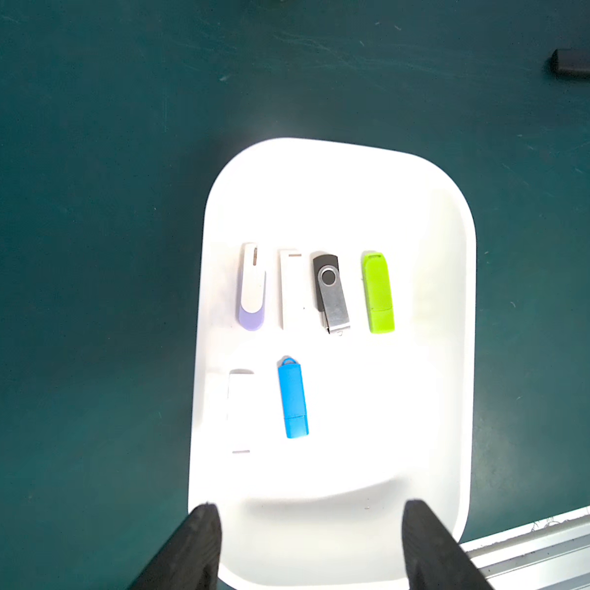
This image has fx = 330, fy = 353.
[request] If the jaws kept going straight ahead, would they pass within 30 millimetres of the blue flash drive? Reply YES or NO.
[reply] NO
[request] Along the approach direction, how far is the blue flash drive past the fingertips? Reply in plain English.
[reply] Close to 136 millimetres.
